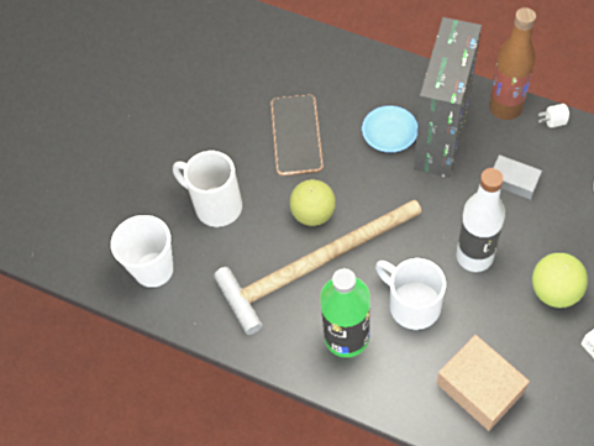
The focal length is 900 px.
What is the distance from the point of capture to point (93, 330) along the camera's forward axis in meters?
2.217

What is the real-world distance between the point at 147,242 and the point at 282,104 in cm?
34.7

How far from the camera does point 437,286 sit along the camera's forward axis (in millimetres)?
1363

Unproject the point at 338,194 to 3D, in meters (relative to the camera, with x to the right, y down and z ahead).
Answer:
(0.070, -0.047, 1.493)

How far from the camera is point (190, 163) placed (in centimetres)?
142.0

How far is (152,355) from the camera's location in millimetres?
2175

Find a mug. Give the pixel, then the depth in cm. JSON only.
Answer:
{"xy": [414, 290], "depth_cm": 139.4}

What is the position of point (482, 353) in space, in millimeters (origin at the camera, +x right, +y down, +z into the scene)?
(267, 189, 1288)

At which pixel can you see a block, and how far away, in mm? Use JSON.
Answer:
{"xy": [518, 177], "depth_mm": 1456}

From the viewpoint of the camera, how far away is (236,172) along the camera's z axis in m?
1.528

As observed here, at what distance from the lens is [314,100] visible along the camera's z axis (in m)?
1.581

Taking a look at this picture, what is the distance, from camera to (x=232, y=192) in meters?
1.423

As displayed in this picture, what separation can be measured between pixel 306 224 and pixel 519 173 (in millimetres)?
359

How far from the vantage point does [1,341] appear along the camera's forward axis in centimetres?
222.0
